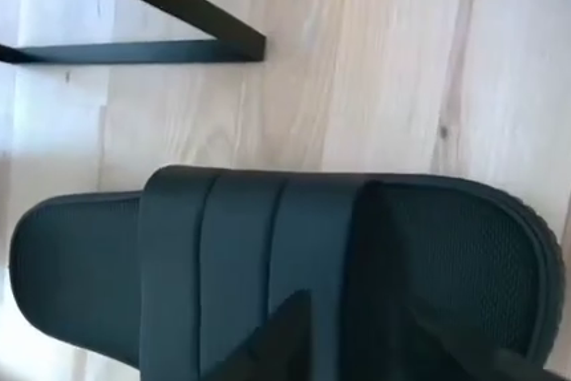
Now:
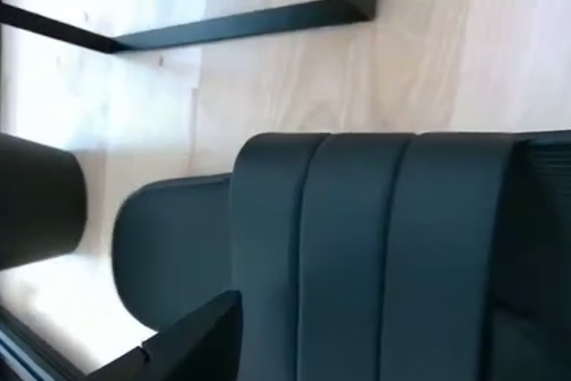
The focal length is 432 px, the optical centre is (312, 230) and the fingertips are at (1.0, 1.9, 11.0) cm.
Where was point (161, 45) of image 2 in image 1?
[69, 61]
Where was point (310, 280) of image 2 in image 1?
[209, 293]
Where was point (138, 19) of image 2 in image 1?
[44, 32]
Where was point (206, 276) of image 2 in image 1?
[112, 289]
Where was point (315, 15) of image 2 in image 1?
[213, 52]
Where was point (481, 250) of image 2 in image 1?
[337, 270]
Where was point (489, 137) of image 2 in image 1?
[344, 178]
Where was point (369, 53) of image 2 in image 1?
[259, 90]
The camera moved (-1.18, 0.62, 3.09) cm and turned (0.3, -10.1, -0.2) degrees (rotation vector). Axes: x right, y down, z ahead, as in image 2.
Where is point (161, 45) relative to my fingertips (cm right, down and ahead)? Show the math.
Same point in image 1: (69, 61)
Lens distortion: small
Without the rotation = (69, 61) rotated by (-0.3, 10.1, 0.2) degrees = (162, 76)
Shift in y = 76 - 45 = 31 px
Pixels from centre = 76 - 230 = -154 px
Depth = (focal length * move down - pixels from centre * move ahead) / shift = (432 * 0.62 - (-154) * 3.09) / 31 = (267.84 - (-475.86)) / 31 = 743.7 / 31 = 24.0 cm
Right of the camera: about -8.5 cm
Down from the camera: about -10.4 cm
Offset = (right, down, depth) - fingertips = (-8.5, -10.4, 24.0) - (1.0, 1.9, 11.0) = (-9.5, -12.3, 13.0) cm
Would closing now pinch that exact spot? no
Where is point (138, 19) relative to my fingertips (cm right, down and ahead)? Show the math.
Same point in image 1: (44, 32)
Lens distortion: small
Without the rotation = (44, 32) rotated by (-0.3, 10.1, 0.2) degrees = (141, 51)
Shift in y = 51 - 19 = 32 px
Pixels from centre = 51 - 230 = -179 px
Depth = (focal length * move down - pixels from centre * move ahead) / shift = (432 * 0.62 - (-179) * 3.09) / 32 = (267.84 - (-553.11)) / 32 = 820.95 / 32 = 25.7 cm
Right of the camera: about -10.5 cm
Down from the camera: about -12.7 cm
Offset = (right, down, depth) - fingertips = (-10.5, -12.7, 25.7) - (1.0, 1.9, 11.0) = (-11.5, -14.6, 14.7) cm
Would closing now pinch that exact spot? no
